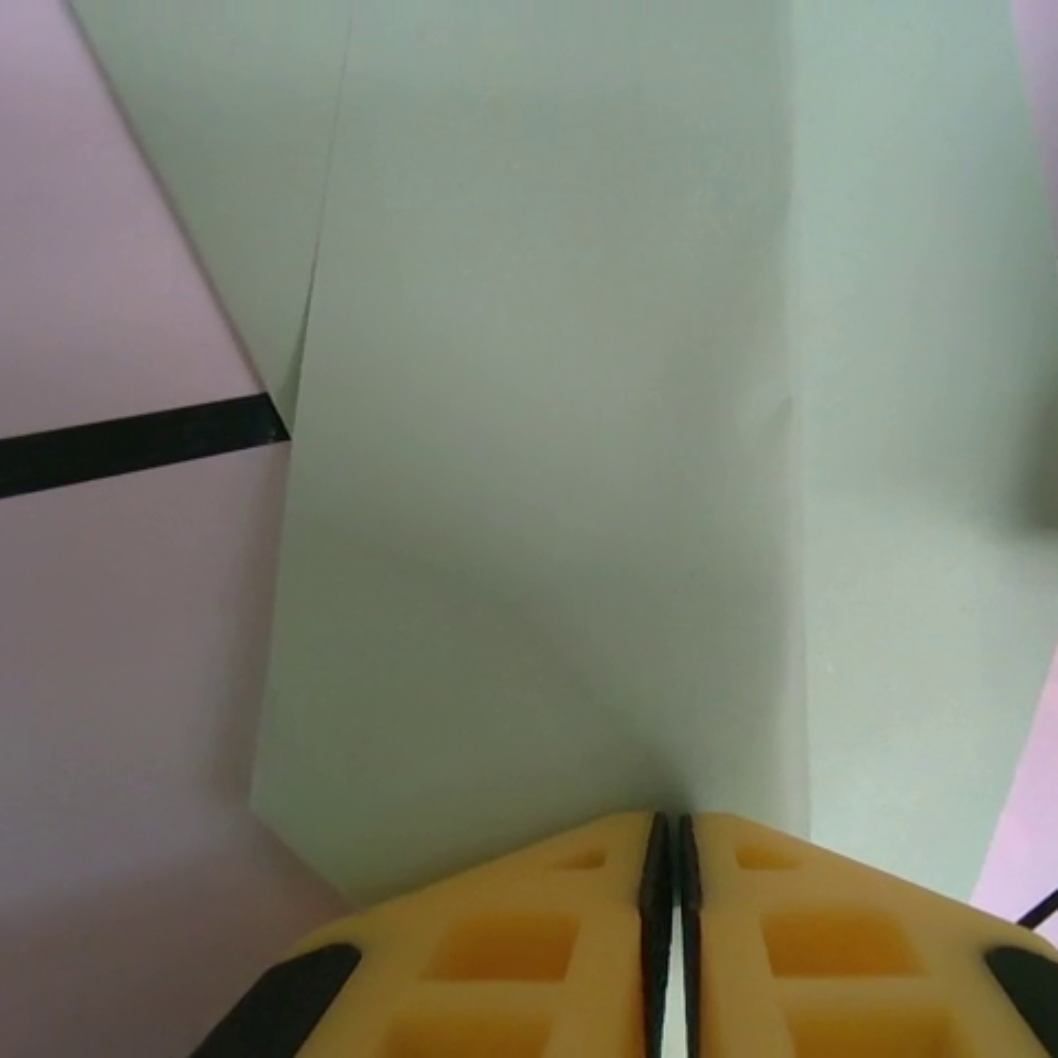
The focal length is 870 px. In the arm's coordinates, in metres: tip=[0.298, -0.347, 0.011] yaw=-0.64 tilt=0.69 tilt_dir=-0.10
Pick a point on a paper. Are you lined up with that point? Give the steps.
Paper: pixel (691, 501)
Going straight down, the gripper lands at: (658, 842)
Error right in the picture ≈ 0.004 m
Error up in the picture ≈ 0.038 m
Picture right, in the arm's axes = (cos(yaw), sin(yaw)) = (cos(-0.64), sin(-0.64)) = (0.802, -0.597)
Picture up, in the arm's axes = (-sin(yaw), cos(yaw)) = (0.597, 0.802)
Move = error right * picture right + error up * picture up = 0.004 * (0.802, -0.597) + 0.038 * (0.597, 0.802) = (0.026, 0.028) m
Target = tip + move = (0.298, -0.347) + (0.026, 0.028) = (0.324, -0.319) m
Length of the move = sqrt(0.026^2 + 0.028^2) = 0.038 m
Lined up (within 0.02 m)? 0.038 >= 0.02, so no
